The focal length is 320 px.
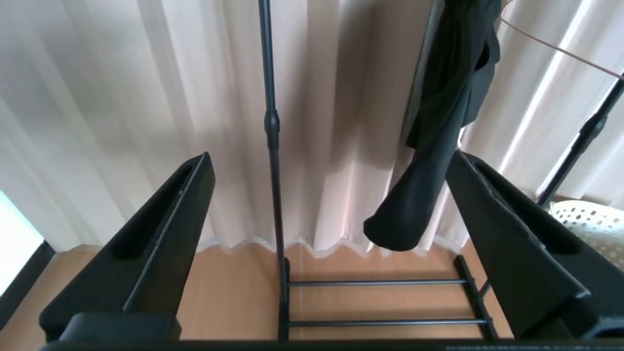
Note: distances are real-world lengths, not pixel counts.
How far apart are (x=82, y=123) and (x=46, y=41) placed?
25.4cm

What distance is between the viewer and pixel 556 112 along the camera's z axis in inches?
40.26

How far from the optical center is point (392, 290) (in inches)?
50.85

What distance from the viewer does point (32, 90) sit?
0.902 metres

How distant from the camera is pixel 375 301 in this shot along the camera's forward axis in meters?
1.254

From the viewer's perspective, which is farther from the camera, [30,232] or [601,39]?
[30,232]

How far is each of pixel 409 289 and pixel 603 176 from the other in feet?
2.750

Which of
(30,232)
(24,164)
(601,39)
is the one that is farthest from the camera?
(30,232)

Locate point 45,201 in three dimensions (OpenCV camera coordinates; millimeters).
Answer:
(-1001, 96, 1193)

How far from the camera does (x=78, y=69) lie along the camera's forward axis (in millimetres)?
866

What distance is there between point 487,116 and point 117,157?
4.086 feet

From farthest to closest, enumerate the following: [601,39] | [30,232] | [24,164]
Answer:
[30,232] → [24,164] → [601,39]

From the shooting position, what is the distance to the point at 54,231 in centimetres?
130.5

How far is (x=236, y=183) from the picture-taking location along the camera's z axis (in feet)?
3.959

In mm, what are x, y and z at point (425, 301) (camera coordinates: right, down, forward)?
(459, 499, 1253)

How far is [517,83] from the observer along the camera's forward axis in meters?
0.927

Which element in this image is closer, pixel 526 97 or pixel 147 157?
pixel 526 97

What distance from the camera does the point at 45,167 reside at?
109.2cm

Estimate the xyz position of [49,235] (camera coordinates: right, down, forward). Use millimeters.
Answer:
(-1090, 250, 1319)

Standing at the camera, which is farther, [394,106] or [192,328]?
[192,328]

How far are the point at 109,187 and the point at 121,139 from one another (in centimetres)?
25.2

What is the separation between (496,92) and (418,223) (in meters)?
0.676

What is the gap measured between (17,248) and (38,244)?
0.362 feet
